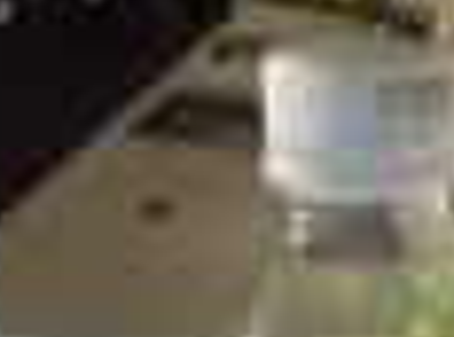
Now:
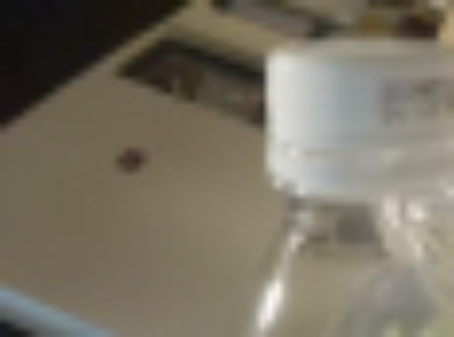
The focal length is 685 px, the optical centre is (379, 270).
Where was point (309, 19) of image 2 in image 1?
hidden
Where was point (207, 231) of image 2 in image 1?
[243, 261]
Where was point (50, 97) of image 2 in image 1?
[65, 166]
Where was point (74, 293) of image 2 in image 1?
out of view
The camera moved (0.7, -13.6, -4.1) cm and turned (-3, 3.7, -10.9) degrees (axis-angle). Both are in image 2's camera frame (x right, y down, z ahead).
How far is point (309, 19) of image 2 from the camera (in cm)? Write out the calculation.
Same point in image 1: hidden, so can't triangulate
Depth by eye ~ 571.6 cm
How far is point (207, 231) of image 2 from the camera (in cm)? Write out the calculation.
Same point in image 1: (243, 261)
Lens distortion: too large to triangulate
Depth by eye ~ 262.7 cm
